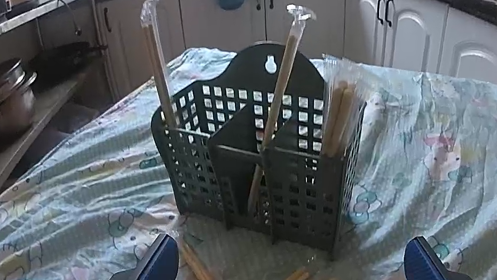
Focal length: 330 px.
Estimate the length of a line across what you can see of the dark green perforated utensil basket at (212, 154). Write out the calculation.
True size ≈ 17.7 cm
Edge pixels: (232, 226), (282, 46)
Size in pixels = √((282 − 232)² + (226 − 46)²) = 187 px
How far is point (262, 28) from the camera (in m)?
1.53
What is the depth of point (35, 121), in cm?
83.9
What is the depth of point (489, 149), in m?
0.41
